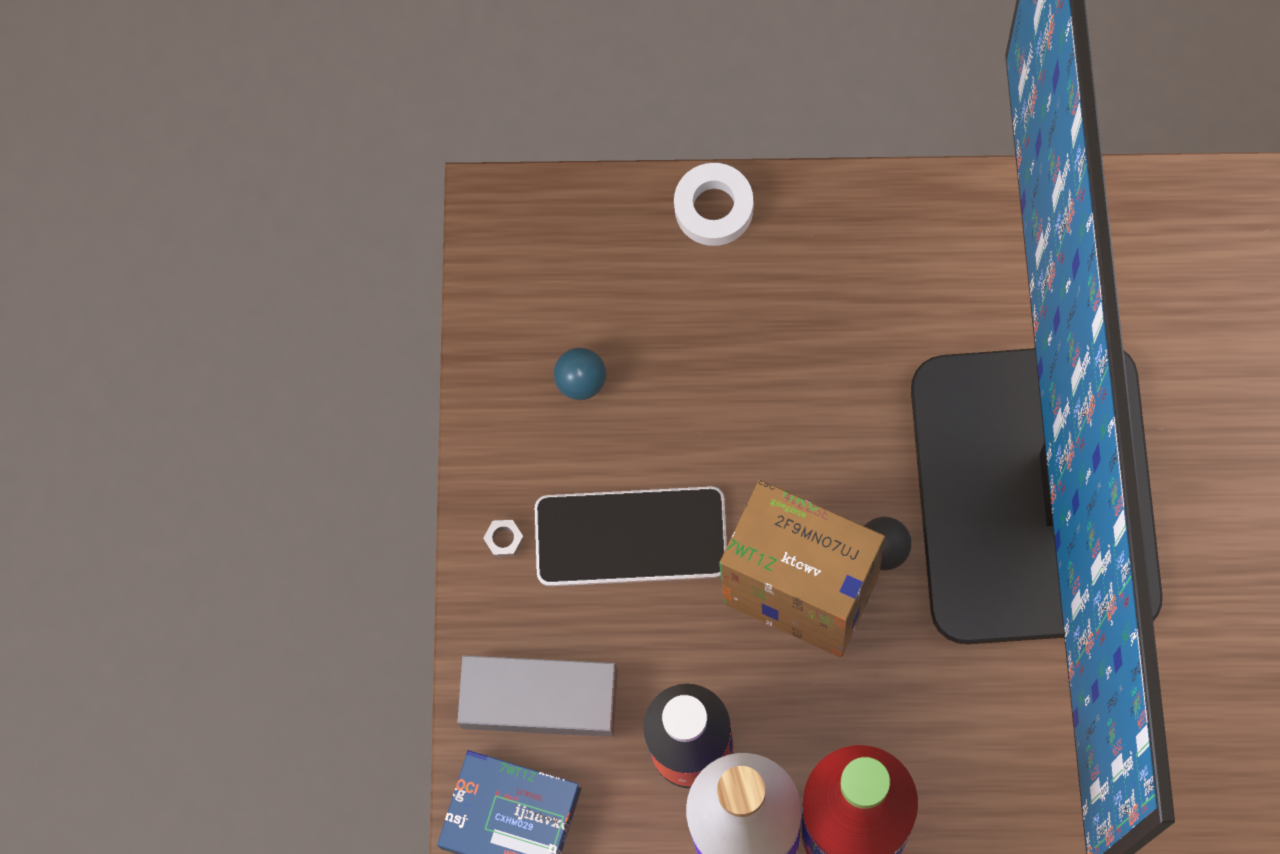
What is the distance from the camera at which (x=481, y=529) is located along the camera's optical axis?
6.817ft

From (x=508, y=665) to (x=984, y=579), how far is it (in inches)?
14.00

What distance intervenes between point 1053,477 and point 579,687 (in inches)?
14.99

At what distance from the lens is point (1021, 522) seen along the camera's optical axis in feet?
6.72

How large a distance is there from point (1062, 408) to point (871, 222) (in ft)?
1.17

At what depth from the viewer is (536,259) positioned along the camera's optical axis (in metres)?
2.13

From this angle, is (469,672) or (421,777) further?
(421,777)

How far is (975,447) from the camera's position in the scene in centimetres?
206.4

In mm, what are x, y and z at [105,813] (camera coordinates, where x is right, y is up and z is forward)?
(-557, -403, 2885)

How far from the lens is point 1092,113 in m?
1.61

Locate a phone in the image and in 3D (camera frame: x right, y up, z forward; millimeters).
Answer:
(630, 536), at (-7, -82, 2062)

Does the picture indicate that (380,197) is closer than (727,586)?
No

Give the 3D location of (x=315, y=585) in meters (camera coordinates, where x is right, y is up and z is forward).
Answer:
(-0.344, -0.168, 2.933)

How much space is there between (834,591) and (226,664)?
1.18 metres

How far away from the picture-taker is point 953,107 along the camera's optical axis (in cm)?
302.8

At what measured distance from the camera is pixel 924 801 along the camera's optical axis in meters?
2.01

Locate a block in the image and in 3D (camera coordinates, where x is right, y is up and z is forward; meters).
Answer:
(537, 696), at (-0.074, -0.196, 2.011)

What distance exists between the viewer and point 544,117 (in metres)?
3.05

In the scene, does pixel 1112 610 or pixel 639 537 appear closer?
pixel 1112 610
